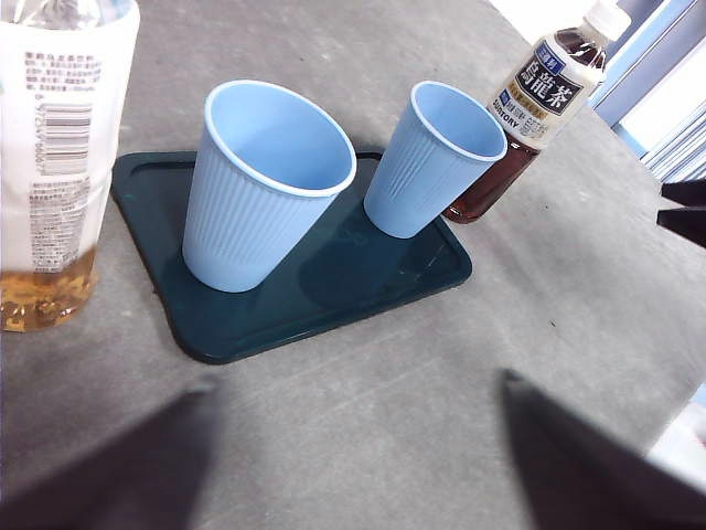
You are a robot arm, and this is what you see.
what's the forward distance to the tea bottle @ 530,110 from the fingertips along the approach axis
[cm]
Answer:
33.2 centimetres.
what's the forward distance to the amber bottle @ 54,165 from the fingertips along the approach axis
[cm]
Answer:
8.5 centimetres.
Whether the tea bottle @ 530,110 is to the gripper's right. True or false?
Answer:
True.
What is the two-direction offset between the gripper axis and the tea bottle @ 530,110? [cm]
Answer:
13.9 centimetres right, 4.5 centimetres up.
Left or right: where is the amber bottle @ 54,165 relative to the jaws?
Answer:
Left.
